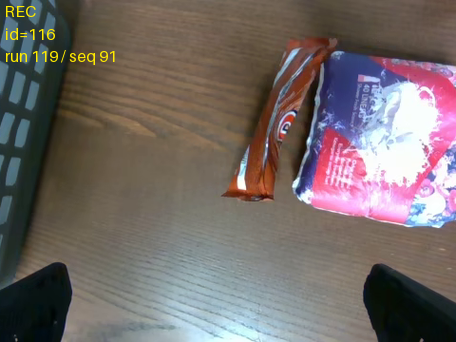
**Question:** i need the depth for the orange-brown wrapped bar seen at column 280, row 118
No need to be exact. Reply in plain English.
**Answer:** As far as I can tell, the orange-brown wrapped bar seen at column 280, row 118 is 29 centimetres from the camera.

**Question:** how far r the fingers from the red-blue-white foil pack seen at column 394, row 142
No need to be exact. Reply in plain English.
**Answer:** The red-blue-white foil pack seen at column 394, row 142 is located 21 centimetres from the end effector's fingertips.

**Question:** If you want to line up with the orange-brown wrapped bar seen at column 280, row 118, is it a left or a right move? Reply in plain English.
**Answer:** From the hand's current position, the orange-brown wrapped bar seen at column 280, row 118 is to the right.

